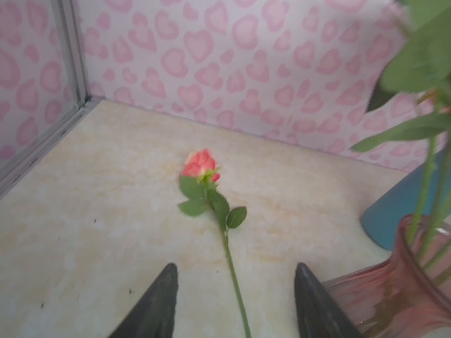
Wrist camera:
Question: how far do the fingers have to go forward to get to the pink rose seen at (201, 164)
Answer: Around 32 cm

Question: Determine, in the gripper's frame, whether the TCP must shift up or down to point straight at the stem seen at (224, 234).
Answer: Down

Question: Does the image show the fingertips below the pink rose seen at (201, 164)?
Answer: Yes

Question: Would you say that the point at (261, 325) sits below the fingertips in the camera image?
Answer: Yes

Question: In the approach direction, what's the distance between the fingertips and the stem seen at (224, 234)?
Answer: Around 22 cm

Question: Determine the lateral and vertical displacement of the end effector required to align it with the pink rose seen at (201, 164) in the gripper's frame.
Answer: 6 cm left and 13 cm down

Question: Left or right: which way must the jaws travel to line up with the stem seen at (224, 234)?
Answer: Left

